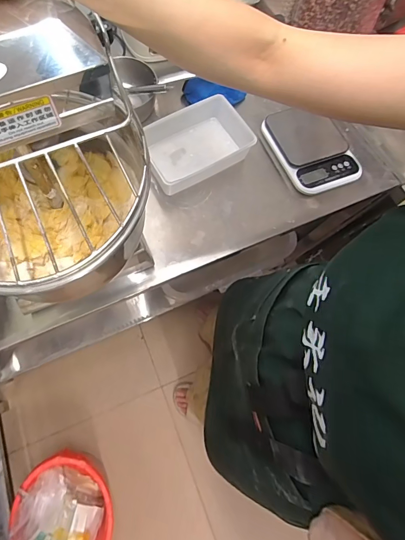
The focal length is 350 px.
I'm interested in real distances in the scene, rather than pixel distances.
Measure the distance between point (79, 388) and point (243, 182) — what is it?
998 mm

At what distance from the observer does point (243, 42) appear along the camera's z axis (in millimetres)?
293

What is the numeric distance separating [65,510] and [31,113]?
114.7cm

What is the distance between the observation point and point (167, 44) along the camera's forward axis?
0.29 meters

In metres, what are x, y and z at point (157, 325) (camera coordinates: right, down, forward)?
(-0.195, 0.184, 1.433)

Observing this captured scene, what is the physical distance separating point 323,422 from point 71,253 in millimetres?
362

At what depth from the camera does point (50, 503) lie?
1095 millimetres

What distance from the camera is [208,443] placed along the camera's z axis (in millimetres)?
860

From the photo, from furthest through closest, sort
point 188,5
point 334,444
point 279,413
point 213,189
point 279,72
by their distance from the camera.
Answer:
point 213,189 → point 279,413 → point 334,444 → point 279,72 → point 188,5

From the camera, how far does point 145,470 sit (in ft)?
4.44

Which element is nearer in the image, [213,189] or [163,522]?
[213,189]

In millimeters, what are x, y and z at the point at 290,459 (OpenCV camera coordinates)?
(89, 202, 504)

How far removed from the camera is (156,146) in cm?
73.7

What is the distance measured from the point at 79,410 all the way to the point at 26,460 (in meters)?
0.24

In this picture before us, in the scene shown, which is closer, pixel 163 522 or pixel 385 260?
pixel 385 260

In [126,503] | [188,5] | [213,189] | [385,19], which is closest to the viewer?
[188,5]

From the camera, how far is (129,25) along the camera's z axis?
0.27 m

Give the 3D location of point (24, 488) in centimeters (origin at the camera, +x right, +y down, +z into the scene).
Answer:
(-51.2, 57.6, 107.1)

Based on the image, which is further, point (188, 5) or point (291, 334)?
point (291, 334)

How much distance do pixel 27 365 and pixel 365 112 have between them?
1.34m

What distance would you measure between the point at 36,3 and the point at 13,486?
1.45 meters

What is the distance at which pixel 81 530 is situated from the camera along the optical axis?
110.7cm

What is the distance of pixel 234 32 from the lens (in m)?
0.28
